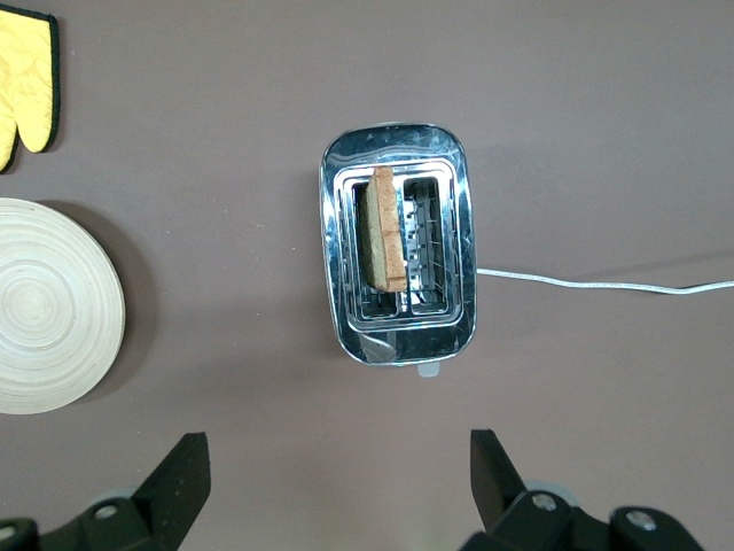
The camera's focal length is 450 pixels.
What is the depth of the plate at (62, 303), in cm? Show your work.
True span ~ 27.7 cm
Edge pixels: (62, 215), (62, 405)
Apparent span = 405 - 215 = 190 px
Depth = focal length * true span / apparent span = 450 * 27.7 / 190 = 65.6 cm
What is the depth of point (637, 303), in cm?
64.1
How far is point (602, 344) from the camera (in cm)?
64.9
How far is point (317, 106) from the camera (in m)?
0.616
